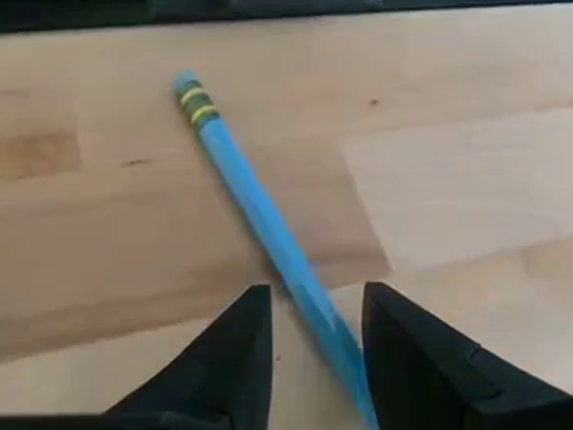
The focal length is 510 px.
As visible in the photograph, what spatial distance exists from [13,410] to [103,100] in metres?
0.09

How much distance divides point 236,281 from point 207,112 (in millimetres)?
49

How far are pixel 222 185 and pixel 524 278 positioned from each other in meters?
0.09

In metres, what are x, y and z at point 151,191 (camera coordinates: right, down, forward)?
(-0.035, -0.006, 0.132)

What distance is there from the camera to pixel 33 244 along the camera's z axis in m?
0.12

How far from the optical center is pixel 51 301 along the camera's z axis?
0.11 meters

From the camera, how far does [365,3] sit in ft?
0.61

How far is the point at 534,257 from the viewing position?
0.15m

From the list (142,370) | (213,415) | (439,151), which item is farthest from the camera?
(439,151)

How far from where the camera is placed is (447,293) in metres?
0.14

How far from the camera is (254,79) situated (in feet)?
0.53

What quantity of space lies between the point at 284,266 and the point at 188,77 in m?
0.07

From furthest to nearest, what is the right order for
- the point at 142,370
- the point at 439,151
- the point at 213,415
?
the point at 439,151, the point at 142,370, the point at 213,415

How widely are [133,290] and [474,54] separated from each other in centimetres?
14.9

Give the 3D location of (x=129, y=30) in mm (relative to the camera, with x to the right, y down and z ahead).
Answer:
(-50, -58, 160)

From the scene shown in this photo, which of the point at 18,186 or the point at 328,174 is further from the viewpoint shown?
the point at 328,174

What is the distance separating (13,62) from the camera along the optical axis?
14.4cm

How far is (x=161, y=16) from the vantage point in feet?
0.53

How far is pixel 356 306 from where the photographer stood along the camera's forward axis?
0.13 metres

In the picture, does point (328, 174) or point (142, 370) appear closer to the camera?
point (142, 370)

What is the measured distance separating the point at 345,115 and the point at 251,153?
0.04 metres

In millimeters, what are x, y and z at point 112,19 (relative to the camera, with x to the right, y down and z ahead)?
(-55, -61, 158)
